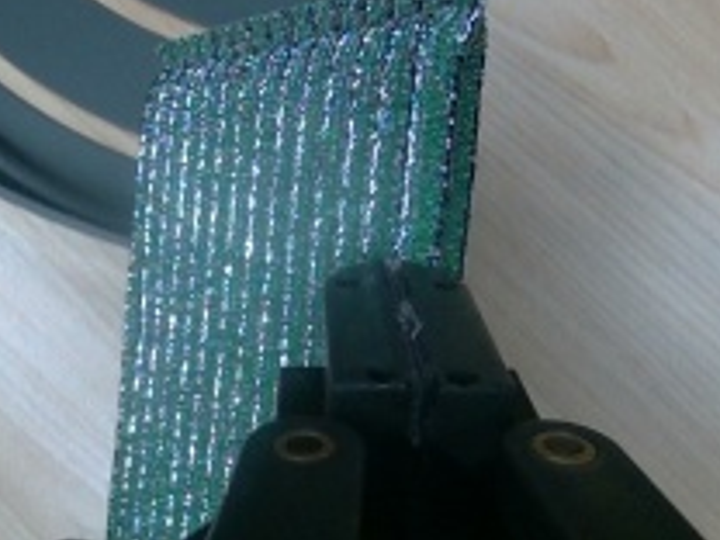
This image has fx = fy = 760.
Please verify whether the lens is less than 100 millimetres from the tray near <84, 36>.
Nope
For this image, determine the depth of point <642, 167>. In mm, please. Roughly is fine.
About 243 millimetres
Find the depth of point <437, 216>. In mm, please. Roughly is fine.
About 119 millimetres
